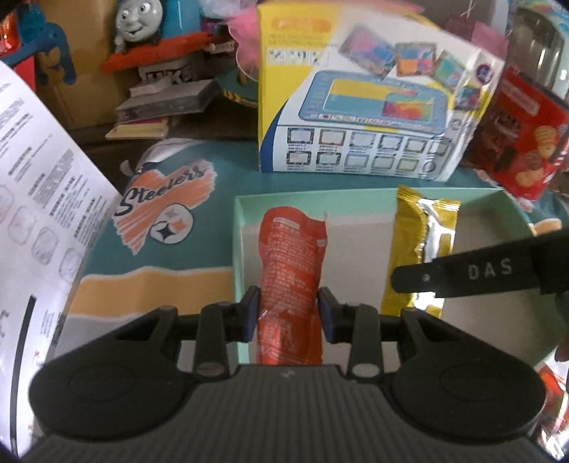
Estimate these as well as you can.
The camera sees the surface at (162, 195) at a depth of 0.34 meters.
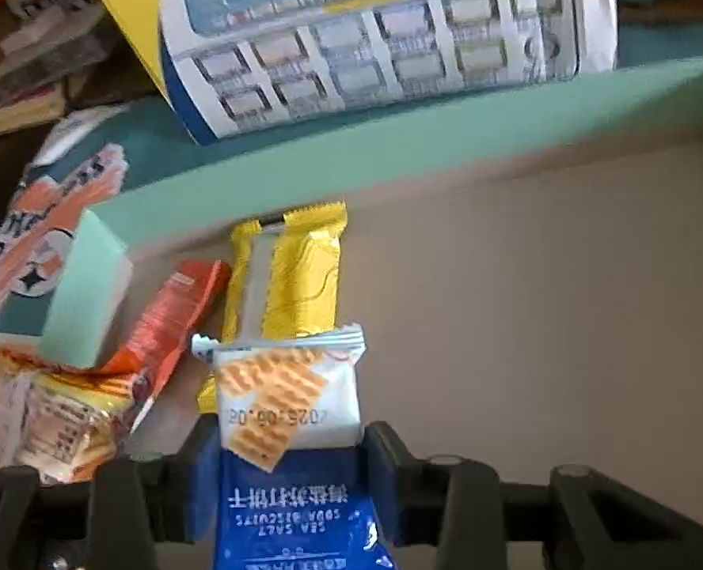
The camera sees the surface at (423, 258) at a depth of 0.30 meters.
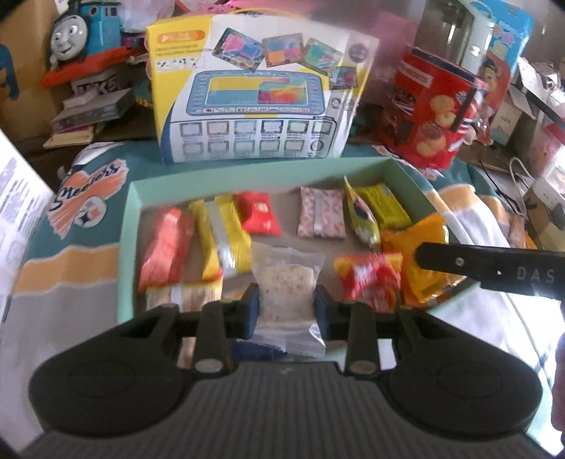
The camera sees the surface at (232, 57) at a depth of 0.28 meters.
